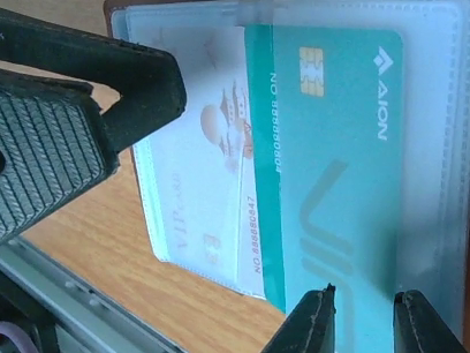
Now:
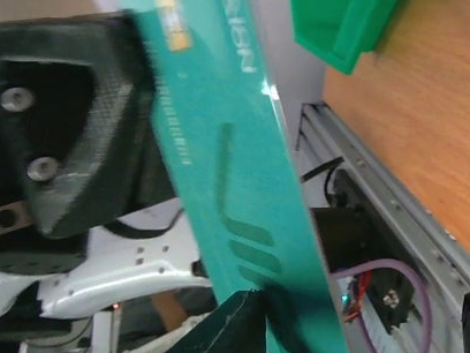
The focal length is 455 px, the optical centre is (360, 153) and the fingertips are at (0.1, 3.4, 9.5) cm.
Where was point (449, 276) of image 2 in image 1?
[87, 305]
